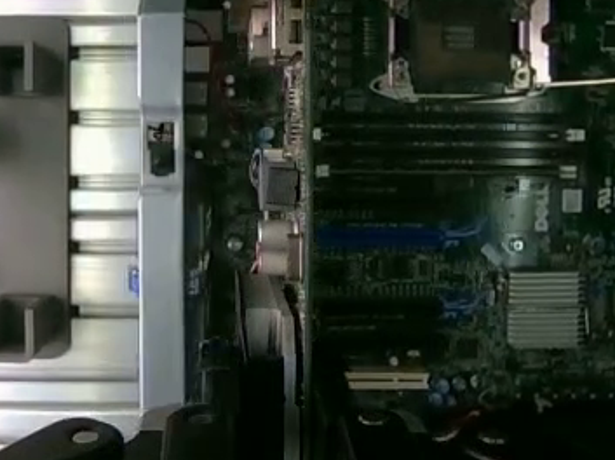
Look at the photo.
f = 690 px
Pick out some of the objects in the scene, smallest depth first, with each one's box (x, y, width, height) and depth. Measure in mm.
- silver heatsink: [507, 270, 78, 80], 395 mm
- blue component: [314, 223, 170, 28], 399 mm
- blue component: [439, 293, 45, 28], 401 mm

